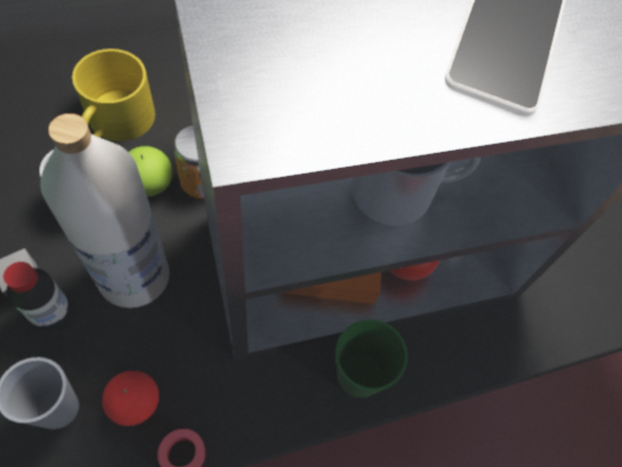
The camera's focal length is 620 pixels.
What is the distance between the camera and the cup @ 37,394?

approx. 72 centimetres

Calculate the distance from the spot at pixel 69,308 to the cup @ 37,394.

approx. 11 centimetres

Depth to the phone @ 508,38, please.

approx. 48 centimetres

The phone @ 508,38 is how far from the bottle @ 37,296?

approx. 55 centimetres

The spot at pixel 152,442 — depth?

approx. 73 centimetres

